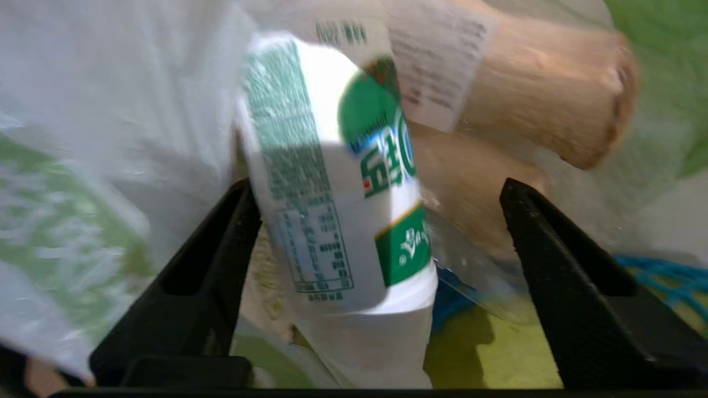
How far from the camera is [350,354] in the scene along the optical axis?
0.341 ft

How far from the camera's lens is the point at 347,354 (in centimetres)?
10.4

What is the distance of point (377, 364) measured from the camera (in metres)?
0.10

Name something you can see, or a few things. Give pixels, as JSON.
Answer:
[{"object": "yellow-green pack", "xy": [486, 353]}, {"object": "white bottle", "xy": [338, 183]}]
